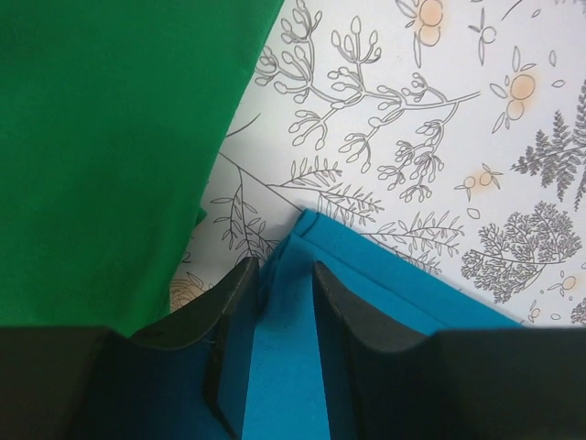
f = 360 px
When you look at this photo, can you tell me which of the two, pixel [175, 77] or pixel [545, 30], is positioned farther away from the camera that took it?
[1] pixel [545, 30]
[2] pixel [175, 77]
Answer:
1
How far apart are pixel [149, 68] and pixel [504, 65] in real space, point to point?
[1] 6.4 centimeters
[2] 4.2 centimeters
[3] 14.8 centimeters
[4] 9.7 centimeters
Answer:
3
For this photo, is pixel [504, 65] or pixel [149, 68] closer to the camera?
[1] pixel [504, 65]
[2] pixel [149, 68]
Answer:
2
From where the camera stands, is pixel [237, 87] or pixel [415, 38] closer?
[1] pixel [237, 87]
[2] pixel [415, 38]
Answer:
1
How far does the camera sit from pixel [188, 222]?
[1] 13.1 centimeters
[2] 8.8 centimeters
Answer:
1
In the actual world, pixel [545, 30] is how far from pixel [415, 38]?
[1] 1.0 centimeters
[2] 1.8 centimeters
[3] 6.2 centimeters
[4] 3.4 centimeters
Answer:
3
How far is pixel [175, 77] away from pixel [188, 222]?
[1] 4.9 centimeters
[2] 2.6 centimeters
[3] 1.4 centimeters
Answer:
1
